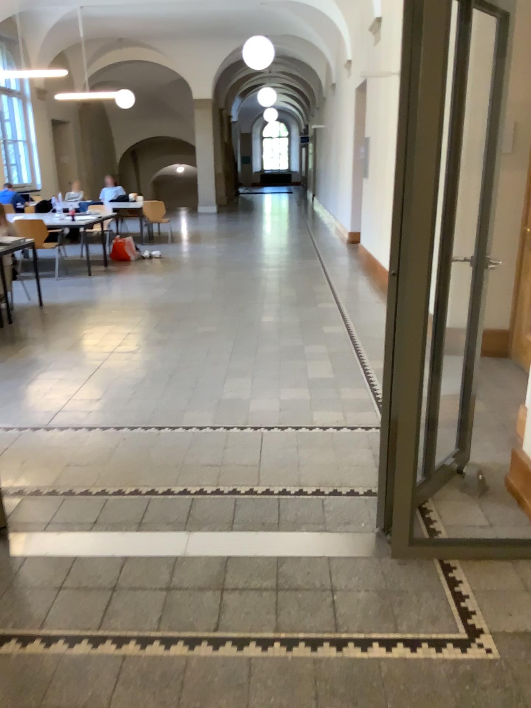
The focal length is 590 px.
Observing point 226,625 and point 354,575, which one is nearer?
point 226,625

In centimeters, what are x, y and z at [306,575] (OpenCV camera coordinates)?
(16, 86, 221)

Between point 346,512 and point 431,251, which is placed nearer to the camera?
point 431,251

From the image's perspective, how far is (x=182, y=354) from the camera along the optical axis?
4.73m

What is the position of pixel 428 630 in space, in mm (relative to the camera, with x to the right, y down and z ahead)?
(545, 944, 1942)

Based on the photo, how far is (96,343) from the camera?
499 centimetres

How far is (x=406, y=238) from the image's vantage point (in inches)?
79.7

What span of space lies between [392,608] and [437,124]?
5.40 ft

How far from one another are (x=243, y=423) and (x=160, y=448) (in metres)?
0.55

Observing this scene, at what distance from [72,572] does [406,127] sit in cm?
202

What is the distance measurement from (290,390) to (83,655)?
7.79 ft

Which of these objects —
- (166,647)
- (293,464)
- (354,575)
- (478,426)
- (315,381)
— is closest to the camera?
(166,647)

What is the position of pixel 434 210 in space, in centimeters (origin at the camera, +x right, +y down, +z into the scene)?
(56, -45, 195)

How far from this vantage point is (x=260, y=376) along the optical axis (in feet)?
14.0

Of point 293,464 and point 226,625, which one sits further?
point 293,464

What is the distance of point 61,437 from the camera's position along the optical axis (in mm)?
3361

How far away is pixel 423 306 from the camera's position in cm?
208

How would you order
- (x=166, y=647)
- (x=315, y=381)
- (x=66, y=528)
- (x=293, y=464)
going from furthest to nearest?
(x=315, y=381) → (x=293, y=464) → (x=66, y=528) → (x=166, y=647)

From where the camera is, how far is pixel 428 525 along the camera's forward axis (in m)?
2.45

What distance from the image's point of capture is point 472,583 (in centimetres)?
215

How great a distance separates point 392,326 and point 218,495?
47.0 inches

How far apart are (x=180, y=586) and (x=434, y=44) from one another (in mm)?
2074

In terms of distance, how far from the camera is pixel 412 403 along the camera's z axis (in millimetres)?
2213
